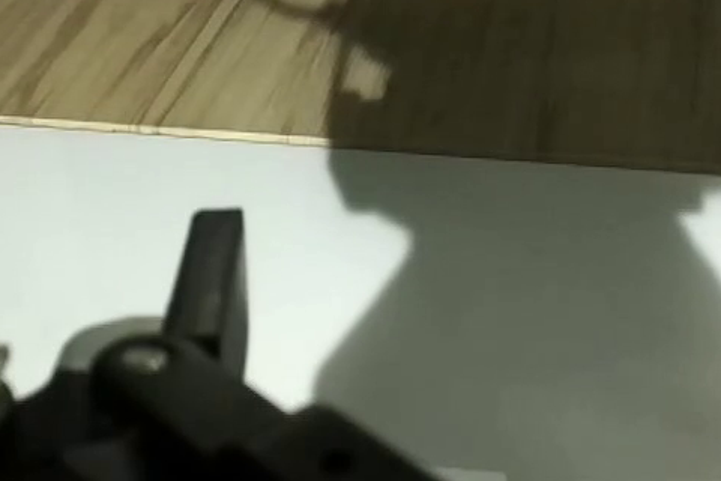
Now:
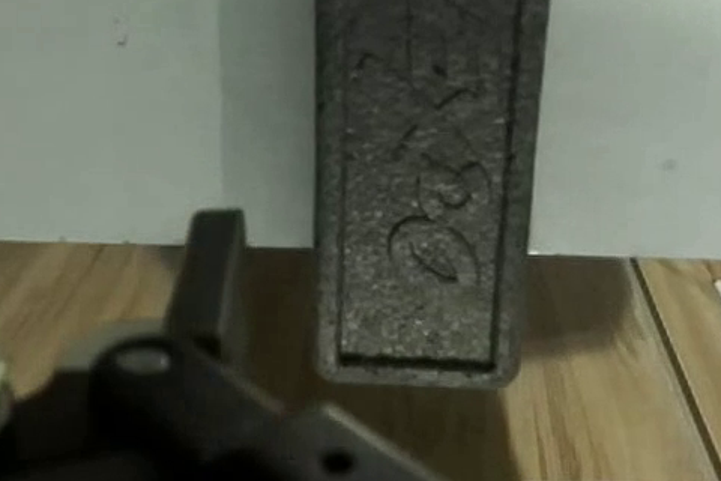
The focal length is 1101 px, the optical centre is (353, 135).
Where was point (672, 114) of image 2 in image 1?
out of view
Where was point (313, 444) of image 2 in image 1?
on the gripper
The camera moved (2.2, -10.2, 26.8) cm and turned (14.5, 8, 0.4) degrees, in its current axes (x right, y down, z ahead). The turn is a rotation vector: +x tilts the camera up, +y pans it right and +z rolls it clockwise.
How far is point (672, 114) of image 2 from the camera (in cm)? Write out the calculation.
Same point in image 1: out of view, so can't triangulate
Depth by eye: about 26.1 cm
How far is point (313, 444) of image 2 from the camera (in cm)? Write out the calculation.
Same point in image 1: it moves with the camera, so can't triangulate
Depth by eye: about 9.3 cm
